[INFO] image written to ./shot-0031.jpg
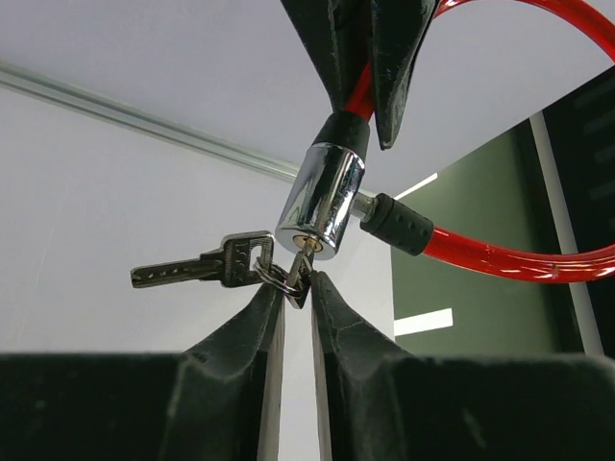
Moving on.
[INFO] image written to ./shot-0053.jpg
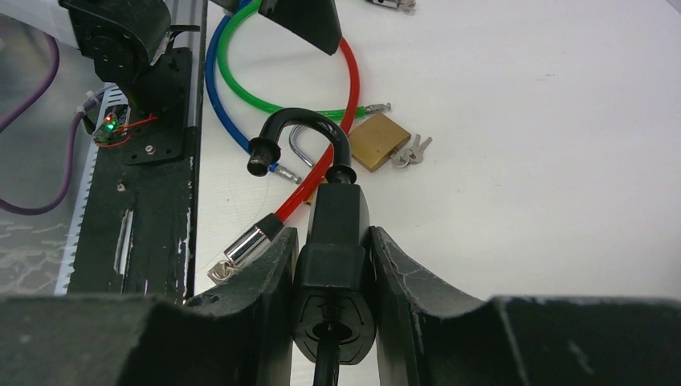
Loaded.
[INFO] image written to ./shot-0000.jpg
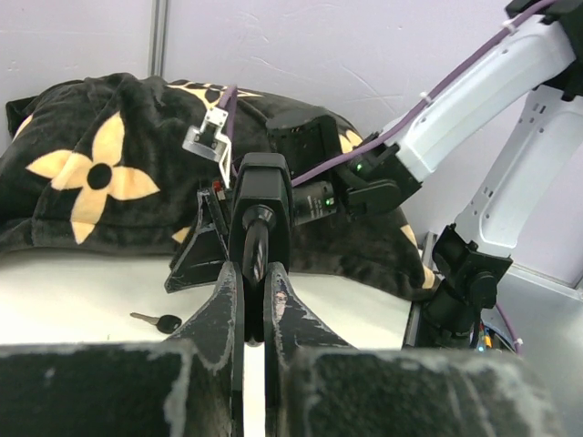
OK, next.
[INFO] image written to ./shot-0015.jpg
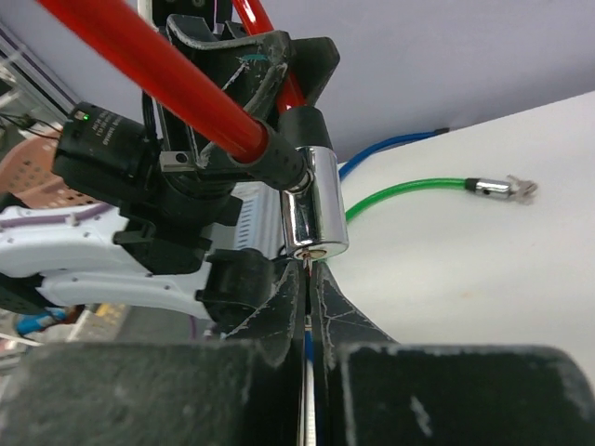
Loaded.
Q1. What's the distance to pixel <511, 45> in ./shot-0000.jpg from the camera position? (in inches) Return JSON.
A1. {"result_in": 15.2}

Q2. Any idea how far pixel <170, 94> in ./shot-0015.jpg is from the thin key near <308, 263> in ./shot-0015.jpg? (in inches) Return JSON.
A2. {"result_in": 2.8}

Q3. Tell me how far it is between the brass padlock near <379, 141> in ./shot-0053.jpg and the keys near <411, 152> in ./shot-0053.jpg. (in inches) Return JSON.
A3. {"result_in": 1.5}

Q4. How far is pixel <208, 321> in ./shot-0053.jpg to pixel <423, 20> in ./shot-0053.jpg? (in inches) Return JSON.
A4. {"result_in": 22.5}

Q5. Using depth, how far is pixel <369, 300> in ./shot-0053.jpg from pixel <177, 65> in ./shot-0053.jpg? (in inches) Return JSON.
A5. {"result_in": 19.0}

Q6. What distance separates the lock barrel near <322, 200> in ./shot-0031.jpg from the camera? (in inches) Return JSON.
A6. {"result_in": 6.1}

